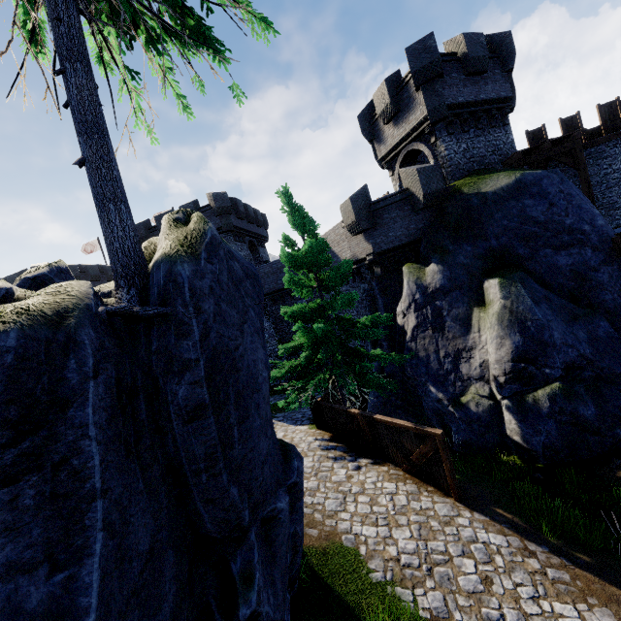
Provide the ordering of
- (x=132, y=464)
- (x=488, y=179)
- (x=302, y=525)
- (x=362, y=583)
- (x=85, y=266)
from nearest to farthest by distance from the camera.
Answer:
(x=132, y=464) → (x=302, y=525) → (x=362, y=583) → (x=488, y=179) → (x=85, y=266)

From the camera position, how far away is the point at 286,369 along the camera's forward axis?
13.2m

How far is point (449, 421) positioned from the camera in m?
12.5

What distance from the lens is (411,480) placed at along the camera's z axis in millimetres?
9008

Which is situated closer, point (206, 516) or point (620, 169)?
point (206, 516)

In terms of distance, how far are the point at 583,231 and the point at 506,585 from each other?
12907 mm

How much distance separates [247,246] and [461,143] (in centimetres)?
1992

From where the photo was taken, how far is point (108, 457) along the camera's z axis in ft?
6.08

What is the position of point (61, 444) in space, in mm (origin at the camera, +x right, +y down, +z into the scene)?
(-1366, 738, 1704)

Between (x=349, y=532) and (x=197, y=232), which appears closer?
(x=197, y=232)

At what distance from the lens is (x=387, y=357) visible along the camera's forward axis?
12977mm

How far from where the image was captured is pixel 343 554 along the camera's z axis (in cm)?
697

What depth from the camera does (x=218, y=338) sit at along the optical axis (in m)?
2.46

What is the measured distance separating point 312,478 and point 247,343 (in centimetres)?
823

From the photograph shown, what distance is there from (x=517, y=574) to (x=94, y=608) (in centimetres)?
805

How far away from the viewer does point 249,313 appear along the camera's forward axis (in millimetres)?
3285

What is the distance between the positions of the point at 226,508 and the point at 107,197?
9.51ft

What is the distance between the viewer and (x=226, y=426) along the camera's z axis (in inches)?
97.2

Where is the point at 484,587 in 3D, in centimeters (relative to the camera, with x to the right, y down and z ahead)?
(343, 545, 611)

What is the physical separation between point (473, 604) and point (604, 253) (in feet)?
43.3

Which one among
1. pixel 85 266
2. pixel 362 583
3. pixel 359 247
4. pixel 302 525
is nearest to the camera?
pixel 302 525

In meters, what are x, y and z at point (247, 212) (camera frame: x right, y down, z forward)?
(-6.18, -9.63, 30.66)

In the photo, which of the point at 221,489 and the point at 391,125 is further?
the point at 391,125
